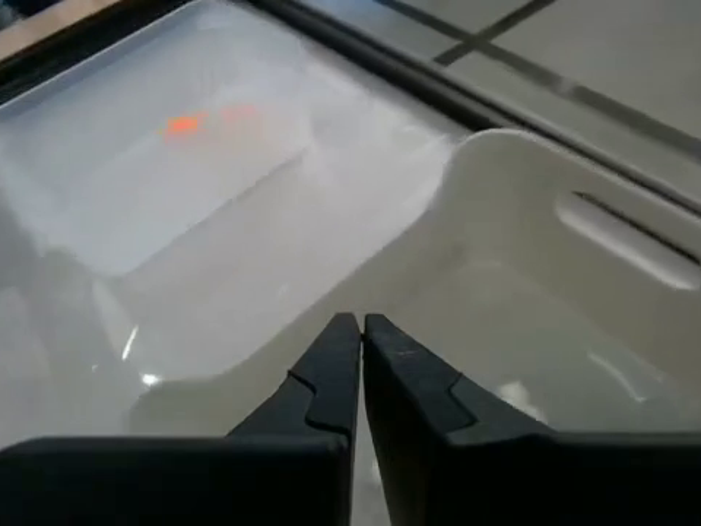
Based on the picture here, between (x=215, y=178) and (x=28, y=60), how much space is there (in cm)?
26.4

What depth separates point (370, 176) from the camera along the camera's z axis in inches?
11.93

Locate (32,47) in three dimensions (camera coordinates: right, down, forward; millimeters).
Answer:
(-304, -206, 432)

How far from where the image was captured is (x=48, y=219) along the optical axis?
0.319 m

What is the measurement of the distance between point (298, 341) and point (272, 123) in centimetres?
20.4

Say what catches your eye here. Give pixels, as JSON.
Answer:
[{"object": "clear tray", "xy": [183, 127]}]

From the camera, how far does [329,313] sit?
0.200 metres

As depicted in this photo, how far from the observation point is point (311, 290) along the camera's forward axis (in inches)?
10.23

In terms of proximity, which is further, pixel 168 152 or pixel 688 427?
pixel 168 152

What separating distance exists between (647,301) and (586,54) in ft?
5.351

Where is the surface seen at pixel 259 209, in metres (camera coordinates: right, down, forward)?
(-0.058, -0.034, 0.298)

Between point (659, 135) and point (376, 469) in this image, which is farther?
point (659, 135)

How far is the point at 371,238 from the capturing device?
10.82 inches

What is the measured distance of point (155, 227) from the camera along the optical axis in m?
0.301

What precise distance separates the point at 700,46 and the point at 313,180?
1709mm

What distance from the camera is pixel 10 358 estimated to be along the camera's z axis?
25.8 centimetres

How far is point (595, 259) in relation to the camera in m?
0.203
